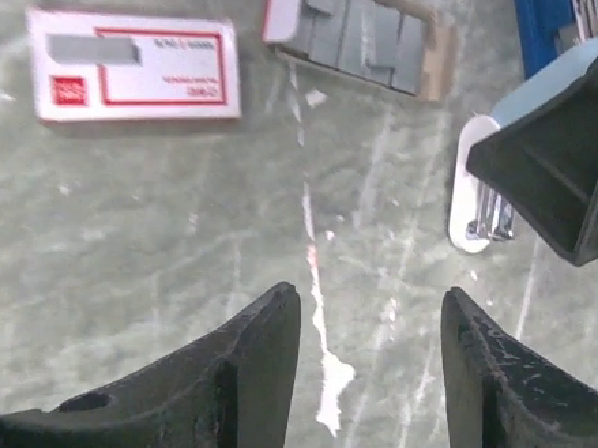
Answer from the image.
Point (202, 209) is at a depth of 24.7 cm.
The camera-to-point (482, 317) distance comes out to 11.4 cm.
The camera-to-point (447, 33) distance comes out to 27.4 cm.
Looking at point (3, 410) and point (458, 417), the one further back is point (3, 410).
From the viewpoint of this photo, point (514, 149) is 22.6 cm away.
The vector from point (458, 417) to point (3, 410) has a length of 18.8 cm.
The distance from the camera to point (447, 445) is 28.9 cm.
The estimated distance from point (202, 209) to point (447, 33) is 14.1 cm.
